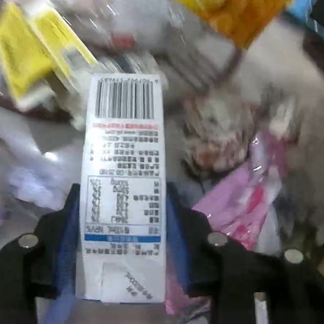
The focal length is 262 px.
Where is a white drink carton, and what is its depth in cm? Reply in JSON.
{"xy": [123, 156], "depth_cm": 11.5}
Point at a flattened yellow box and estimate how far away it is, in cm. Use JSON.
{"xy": [35, 49], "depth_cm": 18.8}
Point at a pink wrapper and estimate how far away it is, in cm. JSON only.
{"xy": [244, 207], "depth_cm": 18.1}
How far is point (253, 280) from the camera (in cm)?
5.7
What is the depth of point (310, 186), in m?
0.233
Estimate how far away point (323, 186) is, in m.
0.235
